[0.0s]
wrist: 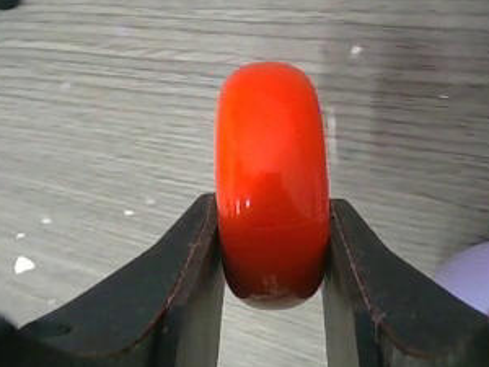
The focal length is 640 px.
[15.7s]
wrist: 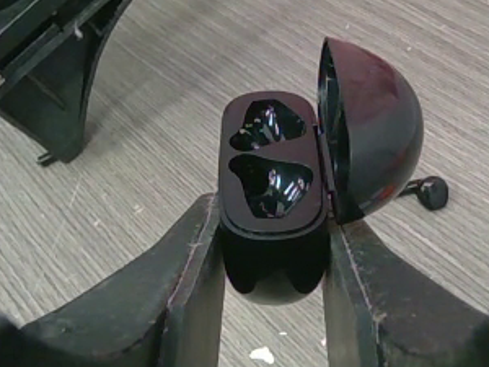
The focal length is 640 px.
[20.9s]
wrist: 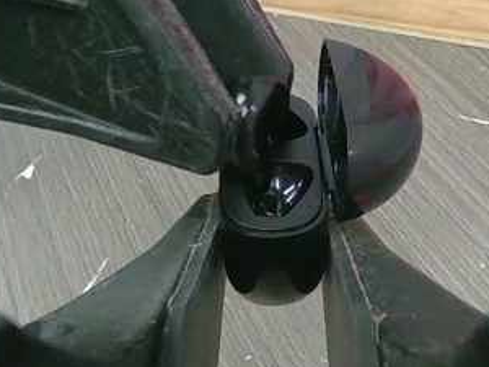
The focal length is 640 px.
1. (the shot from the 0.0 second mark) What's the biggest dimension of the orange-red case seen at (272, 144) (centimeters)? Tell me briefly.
I'd put the orange-red case seen at (272, 144) at 5 cm.
